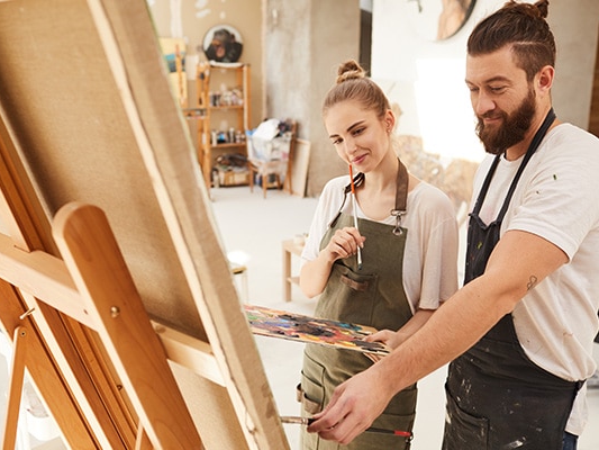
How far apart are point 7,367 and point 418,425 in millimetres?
2531

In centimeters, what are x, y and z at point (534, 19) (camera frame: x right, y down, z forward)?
(55, -48, 132)

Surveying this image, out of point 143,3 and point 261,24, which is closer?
point 143,3

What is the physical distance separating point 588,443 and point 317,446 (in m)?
1.84

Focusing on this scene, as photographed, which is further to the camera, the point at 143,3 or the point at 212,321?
the point at 212,321

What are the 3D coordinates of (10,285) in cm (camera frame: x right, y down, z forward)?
(-58, 12, 115)

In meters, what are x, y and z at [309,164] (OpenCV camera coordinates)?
(0.14, -0.86, 8.10)

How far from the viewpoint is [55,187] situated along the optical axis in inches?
37.2

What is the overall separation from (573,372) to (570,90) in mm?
3308

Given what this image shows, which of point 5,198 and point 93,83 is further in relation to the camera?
point 5,198

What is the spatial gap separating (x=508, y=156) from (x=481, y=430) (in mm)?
714

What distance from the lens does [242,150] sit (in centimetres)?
929

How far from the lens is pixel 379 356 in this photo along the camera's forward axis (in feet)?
4.21

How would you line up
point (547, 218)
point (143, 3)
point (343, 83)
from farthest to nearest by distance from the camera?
1. point (343, 83)
2. point (547, 218)
3. point (143, 3)

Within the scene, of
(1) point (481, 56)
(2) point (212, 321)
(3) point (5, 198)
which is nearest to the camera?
(2) point (212, 321)

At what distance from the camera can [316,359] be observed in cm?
165

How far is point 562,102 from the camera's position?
410 cm

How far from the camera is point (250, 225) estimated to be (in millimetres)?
6723

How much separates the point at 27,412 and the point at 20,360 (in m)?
1.18

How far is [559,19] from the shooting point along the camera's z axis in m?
3.96

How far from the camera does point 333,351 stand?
5.27ft

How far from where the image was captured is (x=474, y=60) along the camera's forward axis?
1342 mm

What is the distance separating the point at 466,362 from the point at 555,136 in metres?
0.63
